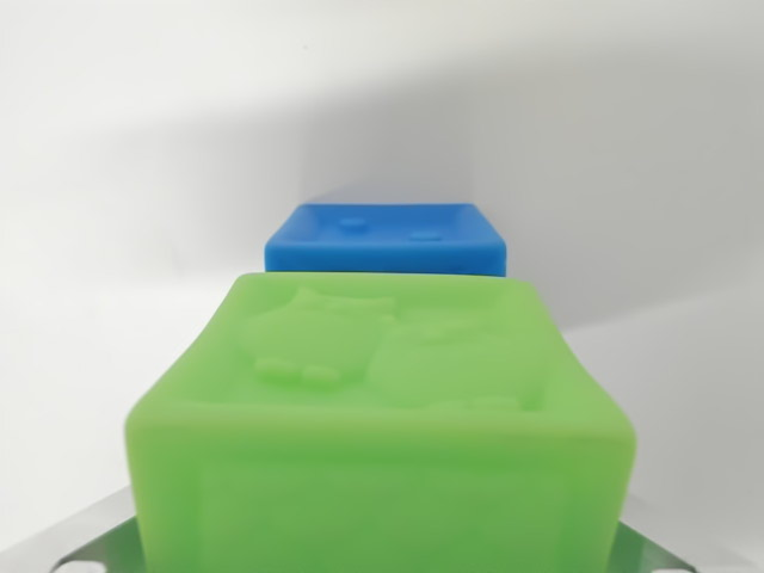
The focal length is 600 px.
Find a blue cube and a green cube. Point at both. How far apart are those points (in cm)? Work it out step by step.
Blue cube: at (433, 238), depth ~ 14.3 cm
Green cube: at (475, 453), depth ~ 6.9 cm
Offset across the image ~ 3.1 cm
Depth offset = 14.3 - 6.9 = 7.4 cm
Distance = sqrt(offset across the image**2 + depth offset**2) = sqrt(3.1**2 + 7.4**2) = 8.0 cm
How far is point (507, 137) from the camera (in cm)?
17.6
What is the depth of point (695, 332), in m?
0.19
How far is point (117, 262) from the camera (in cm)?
18.9
